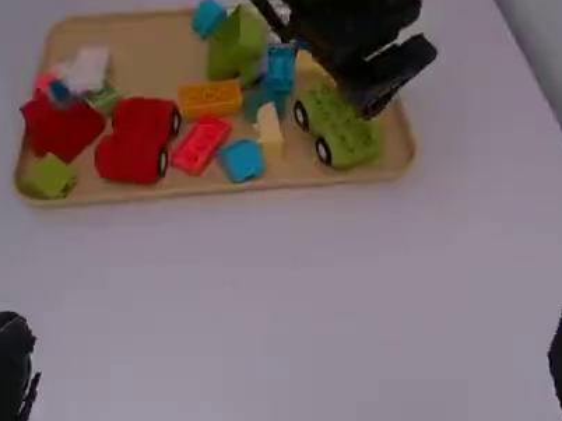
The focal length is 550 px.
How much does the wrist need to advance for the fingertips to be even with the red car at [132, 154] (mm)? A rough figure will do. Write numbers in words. Three hundred seventy-one millimetres
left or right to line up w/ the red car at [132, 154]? Left
